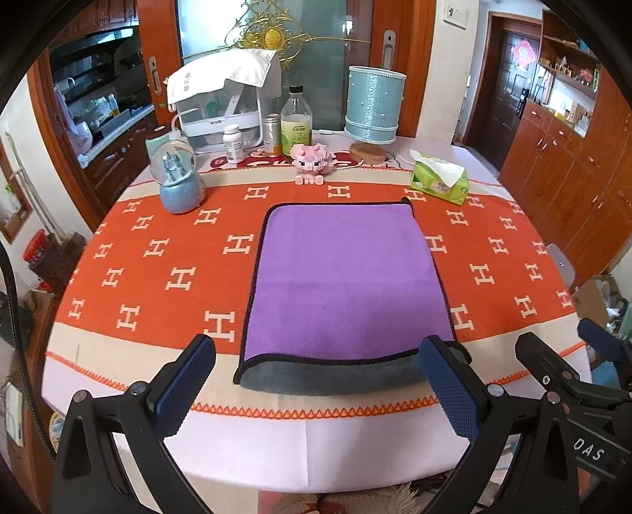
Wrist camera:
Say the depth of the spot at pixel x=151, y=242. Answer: 16.0 inches
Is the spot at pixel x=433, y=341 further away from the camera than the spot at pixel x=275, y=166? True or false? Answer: False
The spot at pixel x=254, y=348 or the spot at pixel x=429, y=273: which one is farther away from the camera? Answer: The spot at pixel x=429, y=273
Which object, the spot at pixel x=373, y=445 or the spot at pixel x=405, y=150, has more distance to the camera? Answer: The spot at pixel x=405, y=150
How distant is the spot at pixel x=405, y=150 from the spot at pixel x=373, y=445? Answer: 29.4 inches
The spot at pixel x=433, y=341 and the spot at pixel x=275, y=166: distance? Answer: 22.2 inches
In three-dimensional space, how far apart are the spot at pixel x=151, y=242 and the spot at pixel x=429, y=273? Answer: 20.4 inches
